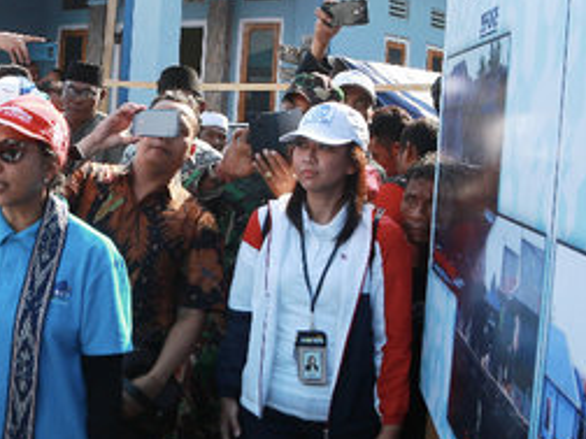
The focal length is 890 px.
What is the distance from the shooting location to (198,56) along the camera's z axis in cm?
1385

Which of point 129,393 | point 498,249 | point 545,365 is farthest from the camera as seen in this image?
point 129,393

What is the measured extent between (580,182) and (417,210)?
2123mm

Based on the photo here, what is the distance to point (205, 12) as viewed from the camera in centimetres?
1374

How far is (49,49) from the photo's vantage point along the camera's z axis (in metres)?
14.9

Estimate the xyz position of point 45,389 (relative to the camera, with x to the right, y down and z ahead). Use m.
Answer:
(-0.74, 0.50, 2.65)

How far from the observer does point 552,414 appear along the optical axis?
2031 millimetres

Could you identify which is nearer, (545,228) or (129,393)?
(545,228)

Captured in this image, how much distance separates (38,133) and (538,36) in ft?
4.72

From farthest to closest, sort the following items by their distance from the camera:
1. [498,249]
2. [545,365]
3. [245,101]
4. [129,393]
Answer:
[245,101] > [129,393] > [498,249] > [545,365]

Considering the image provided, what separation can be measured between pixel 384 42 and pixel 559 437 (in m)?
13.5

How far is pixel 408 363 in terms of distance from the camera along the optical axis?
11.4 ft

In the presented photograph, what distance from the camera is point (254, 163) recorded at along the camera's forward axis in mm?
4310

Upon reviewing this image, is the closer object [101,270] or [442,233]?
[101,270]

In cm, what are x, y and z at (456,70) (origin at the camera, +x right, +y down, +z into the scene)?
(60, -56, 334)

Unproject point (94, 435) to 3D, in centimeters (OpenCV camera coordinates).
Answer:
(-61, 65, 272)

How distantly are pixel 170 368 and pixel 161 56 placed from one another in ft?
25.8

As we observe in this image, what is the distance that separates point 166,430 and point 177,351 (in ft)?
1.81

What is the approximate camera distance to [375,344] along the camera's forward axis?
11.4 feet

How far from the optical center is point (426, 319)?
361cm

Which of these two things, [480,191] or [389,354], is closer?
[480,191]

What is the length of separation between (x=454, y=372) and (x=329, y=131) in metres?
1.00

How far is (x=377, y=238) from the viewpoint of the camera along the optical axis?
3.58m
